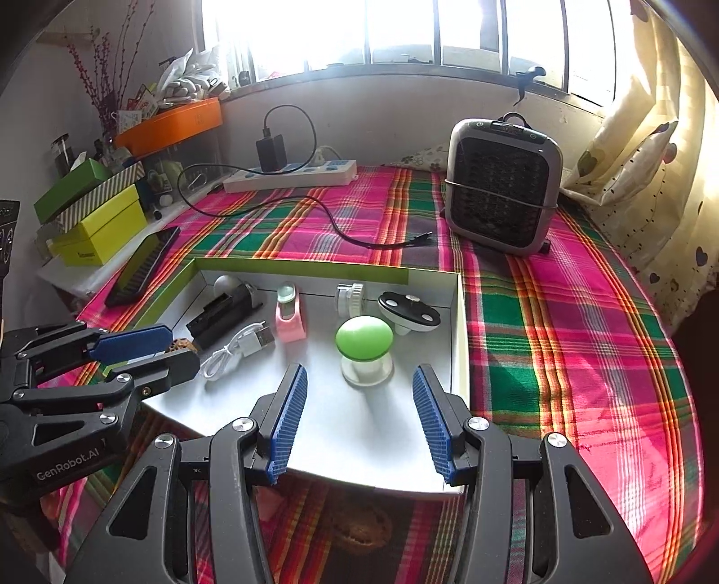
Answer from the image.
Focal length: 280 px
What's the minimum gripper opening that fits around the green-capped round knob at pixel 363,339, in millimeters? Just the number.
33
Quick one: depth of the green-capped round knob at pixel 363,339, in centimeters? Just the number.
15.5
